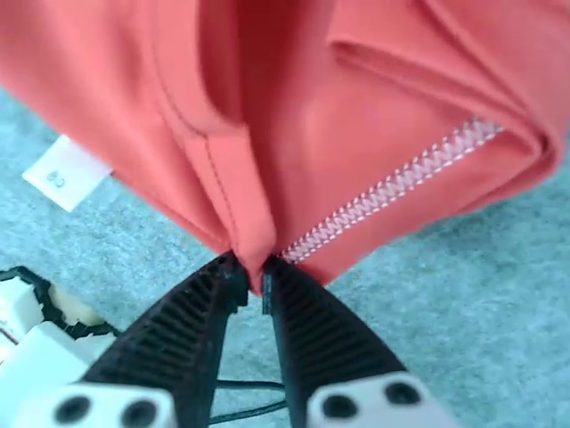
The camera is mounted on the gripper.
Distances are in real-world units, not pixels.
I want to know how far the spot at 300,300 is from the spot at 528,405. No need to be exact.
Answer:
~0.14 meters
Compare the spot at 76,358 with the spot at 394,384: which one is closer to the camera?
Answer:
the spot at 394,384
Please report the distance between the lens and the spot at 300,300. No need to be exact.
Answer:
~0.11 meters
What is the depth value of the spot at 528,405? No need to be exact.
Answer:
~0.18 meters
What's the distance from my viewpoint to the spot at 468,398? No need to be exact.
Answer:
~0.19 meters
